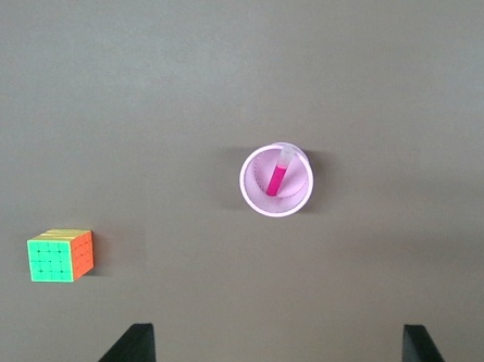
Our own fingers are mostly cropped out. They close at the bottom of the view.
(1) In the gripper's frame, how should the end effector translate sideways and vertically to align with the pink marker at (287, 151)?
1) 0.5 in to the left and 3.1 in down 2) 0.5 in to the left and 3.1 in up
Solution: 2)
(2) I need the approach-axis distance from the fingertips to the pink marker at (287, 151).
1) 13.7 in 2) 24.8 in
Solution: 1)
